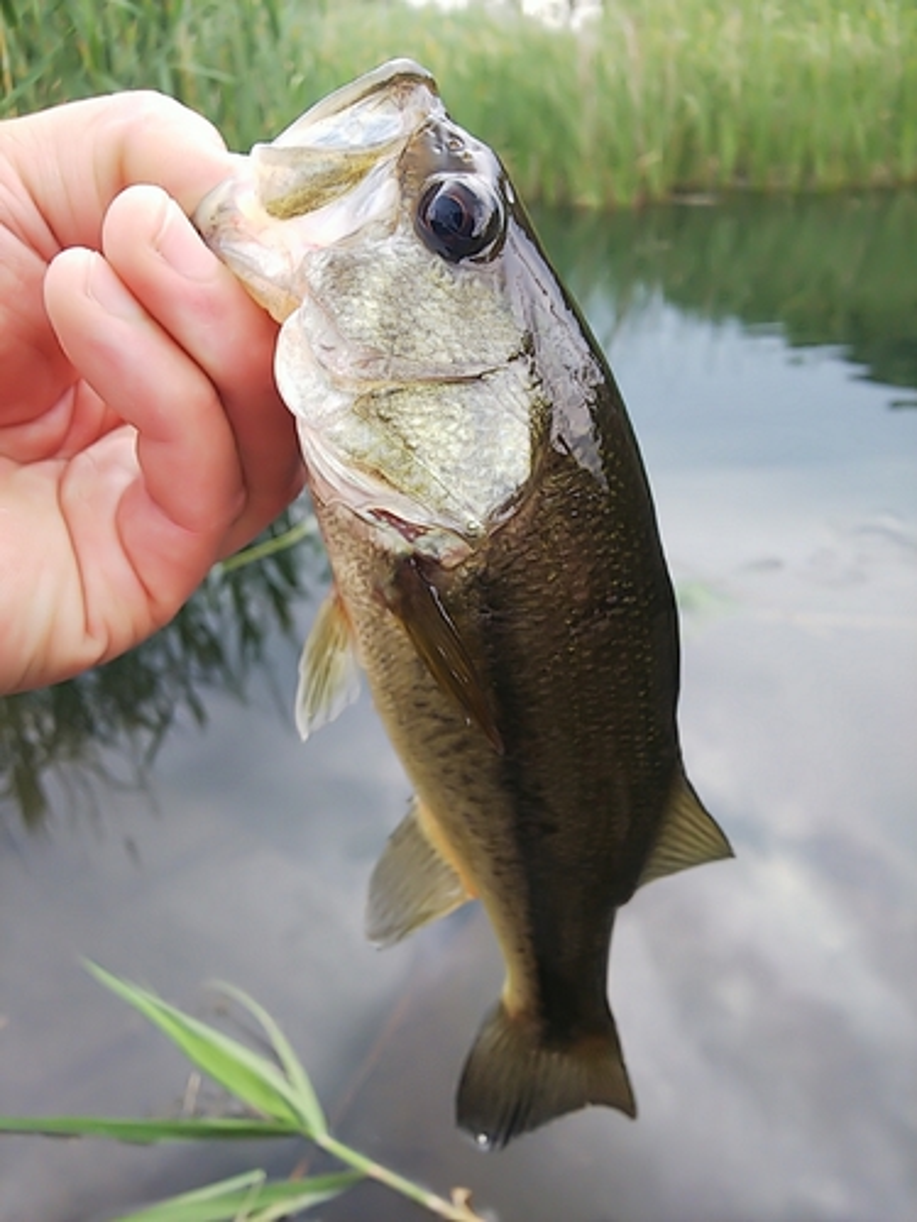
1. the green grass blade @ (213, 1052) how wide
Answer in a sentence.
The span of the green grass blade @ (213, 1052) from edge to edge is 1.2 centimeters.
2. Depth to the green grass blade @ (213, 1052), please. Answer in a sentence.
Looking through the camera, the green grass blade @ (213, 1052) is about 41.8 centimeters away.
